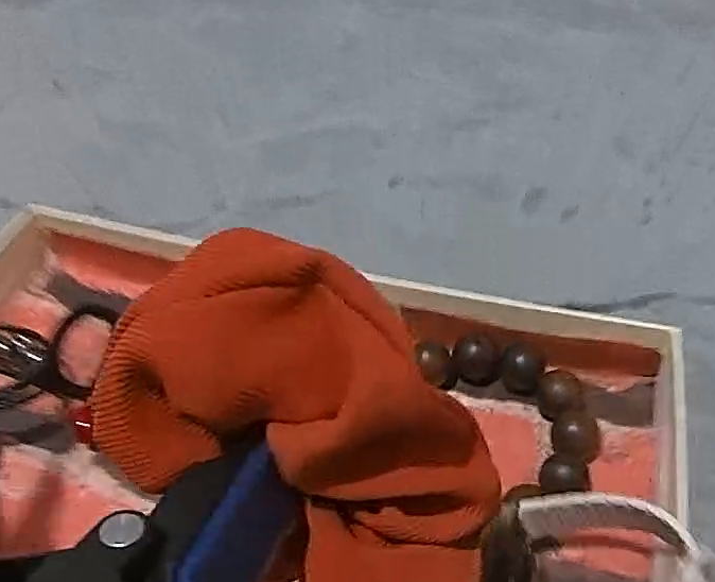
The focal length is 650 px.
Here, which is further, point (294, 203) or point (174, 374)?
point (294, 203)

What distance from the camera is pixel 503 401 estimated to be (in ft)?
0.86

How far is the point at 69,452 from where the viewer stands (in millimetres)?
262

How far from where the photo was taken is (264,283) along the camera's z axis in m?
0.11

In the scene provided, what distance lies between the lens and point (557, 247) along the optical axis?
0.32 metres

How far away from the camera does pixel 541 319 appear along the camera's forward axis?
25.6 cm

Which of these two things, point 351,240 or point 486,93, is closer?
point 351,240

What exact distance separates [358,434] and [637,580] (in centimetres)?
15.4

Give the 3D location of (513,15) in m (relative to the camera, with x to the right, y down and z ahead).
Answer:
(0.128, -0.239, 0.523)

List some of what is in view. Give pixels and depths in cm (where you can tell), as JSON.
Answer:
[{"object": "orange scrunchie", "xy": [309, 398], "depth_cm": 10.4}, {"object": "brown bead bracelet", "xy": [542, 377]}]

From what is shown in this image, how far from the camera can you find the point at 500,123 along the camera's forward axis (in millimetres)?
403

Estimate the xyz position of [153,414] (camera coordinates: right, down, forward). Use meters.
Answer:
(-0.037, 0.022, 0.111)

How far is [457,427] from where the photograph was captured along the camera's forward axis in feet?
0.37

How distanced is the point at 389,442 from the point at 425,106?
0.35 meters

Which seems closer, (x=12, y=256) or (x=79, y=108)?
(x=12, y=256)

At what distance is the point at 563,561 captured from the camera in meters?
0.21

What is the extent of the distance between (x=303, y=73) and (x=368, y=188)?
0.504 ft

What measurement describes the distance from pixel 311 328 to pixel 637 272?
0.803 ft
